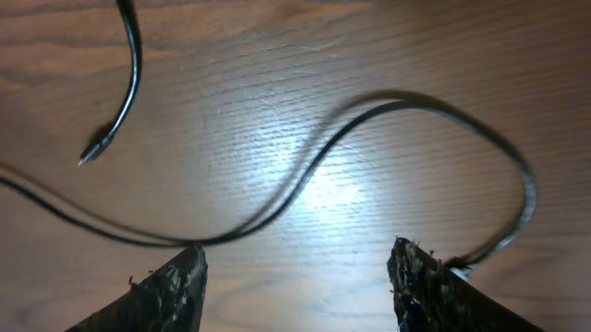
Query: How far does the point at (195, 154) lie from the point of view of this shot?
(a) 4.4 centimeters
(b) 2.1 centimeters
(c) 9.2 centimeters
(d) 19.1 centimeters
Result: (d) 19.1 centimeters
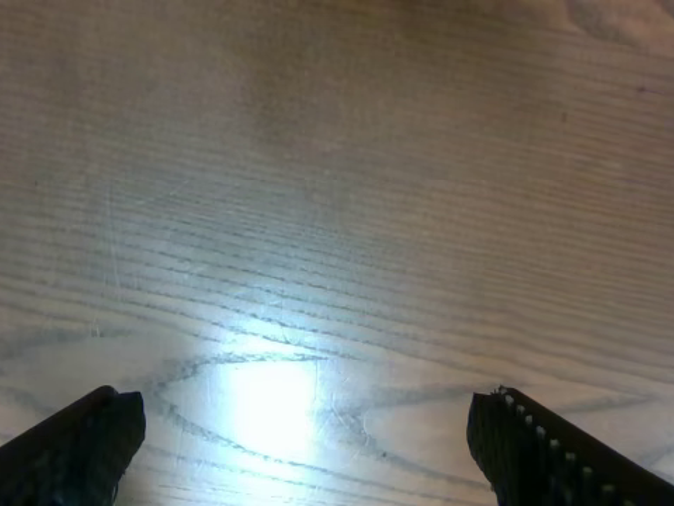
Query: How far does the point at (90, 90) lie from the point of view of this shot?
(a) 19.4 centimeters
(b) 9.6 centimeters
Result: (a) 19.4 centimeters
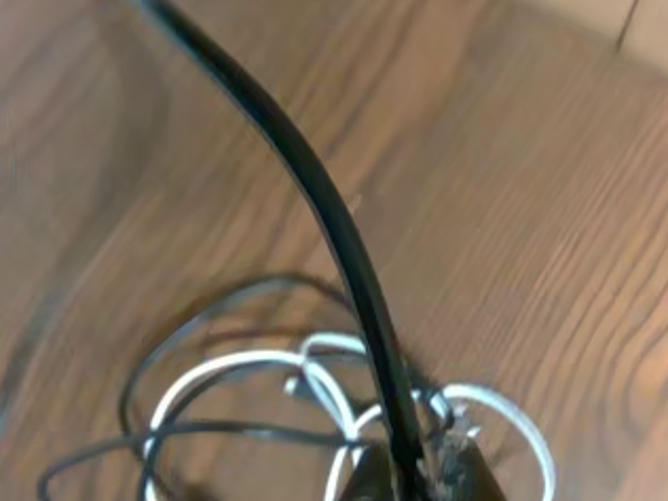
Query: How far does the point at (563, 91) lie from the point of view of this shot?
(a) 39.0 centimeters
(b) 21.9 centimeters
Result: (a) 39.0 centimeters
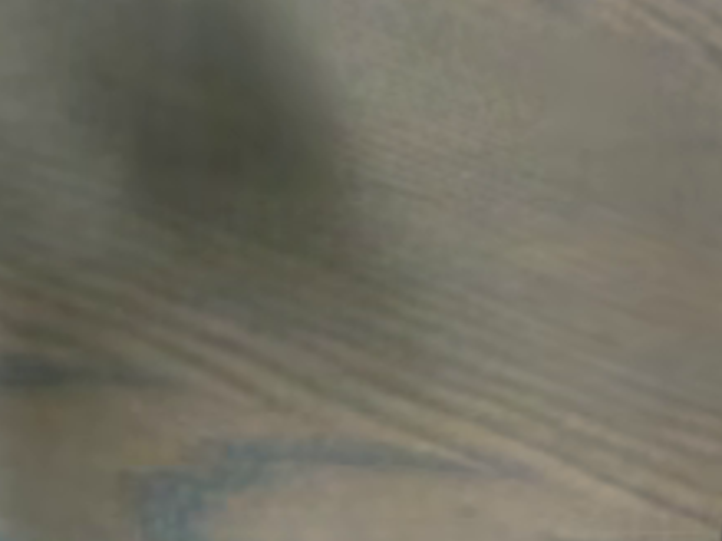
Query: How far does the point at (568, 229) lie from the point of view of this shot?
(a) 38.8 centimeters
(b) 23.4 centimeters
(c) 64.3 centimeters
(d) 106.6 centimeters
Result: (a) 38.8 centimeters
